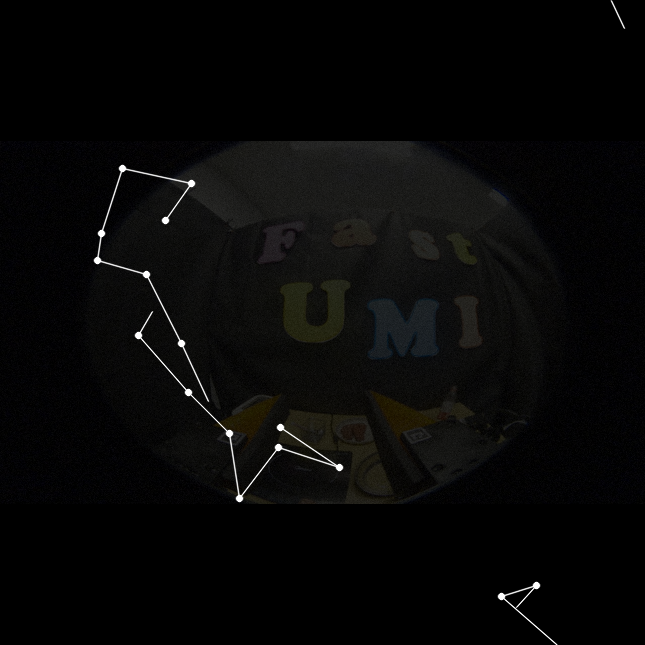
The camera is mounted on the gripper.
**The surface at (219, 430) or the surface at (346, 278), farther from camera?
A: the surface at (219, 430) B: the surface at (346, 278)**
B: the surface at (346, 278)

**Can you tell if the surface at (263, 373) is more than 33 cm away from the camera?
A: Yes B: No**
A: Yes

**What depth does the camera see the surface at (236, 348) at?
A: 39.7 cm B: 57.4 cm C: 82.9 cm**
C: 82.9 cm

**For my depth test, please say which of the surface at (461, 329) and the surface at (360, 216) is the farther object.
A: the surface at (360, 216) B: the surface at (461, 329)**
A: the surface at (360, 216)

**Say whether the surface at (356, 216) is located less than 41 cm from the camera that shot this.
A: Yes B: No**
B: No

